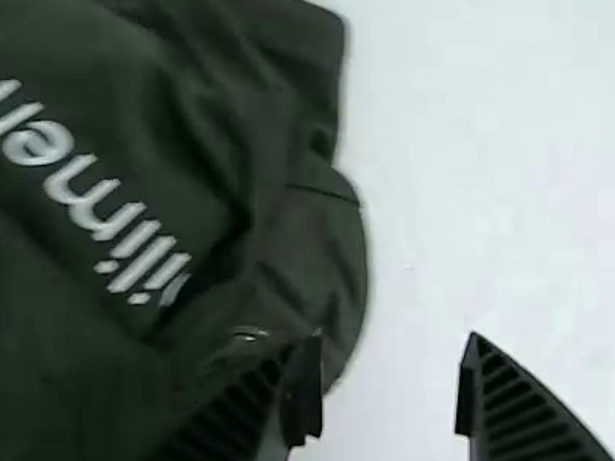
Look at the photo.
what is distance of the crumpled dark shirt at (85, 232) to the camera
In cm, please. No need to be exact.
17 centimetres
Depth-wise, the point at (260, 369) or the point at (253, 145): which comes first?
the point at (260, 369)
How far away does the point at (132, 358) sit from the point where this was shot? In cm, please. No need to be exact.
18 centimetres
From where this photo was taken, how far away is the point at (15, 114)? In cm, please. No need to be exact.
18 centimetres
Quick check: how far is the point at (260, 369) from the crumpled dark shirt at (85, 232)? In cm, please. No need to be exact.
7 centimetres
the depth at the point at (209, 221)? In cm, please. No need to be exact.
19 centimetres
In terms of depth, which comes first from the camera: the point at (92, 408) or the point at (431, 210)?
the point at (92, 408)
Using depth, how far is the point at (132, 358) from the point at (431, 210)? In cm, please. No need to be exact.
10 centimetres
